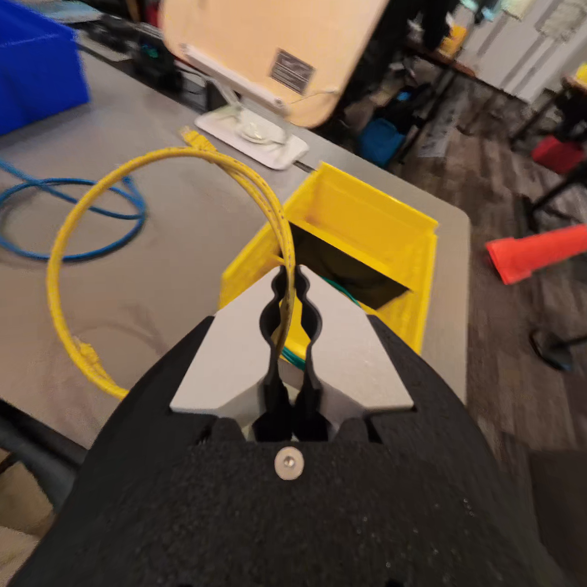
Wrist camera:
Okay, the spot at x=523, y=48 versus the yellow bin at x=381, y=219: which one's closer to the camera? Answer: The closer one is the yellow bin at x=381, y=219.
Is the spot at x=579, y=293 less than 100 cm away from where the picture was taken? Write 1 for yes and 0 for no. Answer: 0
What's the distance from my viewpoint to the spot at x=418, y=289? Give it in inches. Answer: I'd say 12.6 in.
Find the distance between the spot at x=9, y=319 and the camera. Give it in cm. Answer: Its depth is about 26.6 cm.
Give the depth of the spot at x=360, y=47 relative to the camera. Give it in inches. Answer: Around 14.6 in.
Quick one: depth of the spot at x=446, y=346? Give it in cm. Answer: Somewhere near 39.8 cm.
